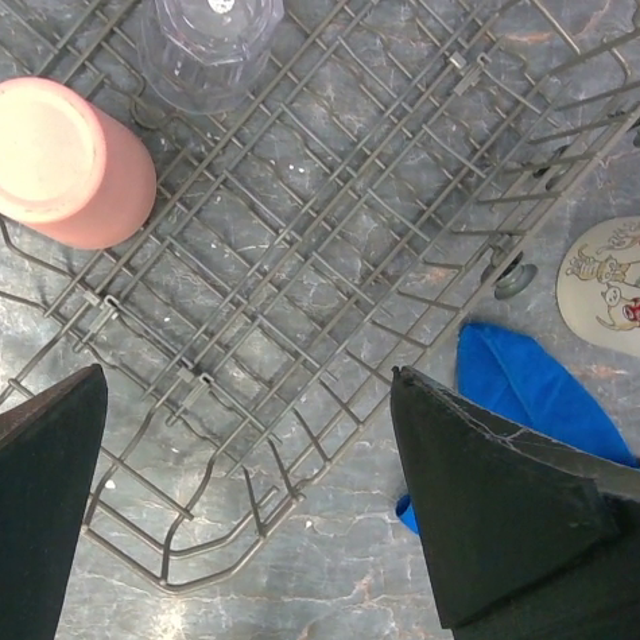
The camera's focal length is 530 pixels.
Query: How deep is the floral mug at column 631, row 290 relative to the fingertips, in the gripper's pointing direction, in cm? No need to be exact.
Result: To be level with the floral mug at column 631, row 290, the gripper must still advance 15 cm.
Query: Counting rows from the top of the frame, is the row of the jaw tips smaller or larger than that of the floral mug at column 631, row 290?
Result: The row number is larger for the jaw tips.
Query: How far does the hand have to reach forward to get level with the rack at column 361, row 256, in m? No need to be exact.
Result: Moving straight along its axis, the tool tip reaches the level of the rack at column 361, row 256 after 0.20 m.
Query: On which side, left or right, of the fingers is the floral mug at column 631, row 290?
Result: With respect to the fingers, the floral mug at column 631, row 290 is located on the right.
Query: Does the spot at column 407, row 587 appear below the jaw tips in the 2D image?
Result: Yes.
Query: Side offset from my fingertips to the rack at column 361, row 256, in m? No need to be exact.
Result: I need to move sideways to line up with the rack at column 361, row 256, and the move is 0.08 m right.
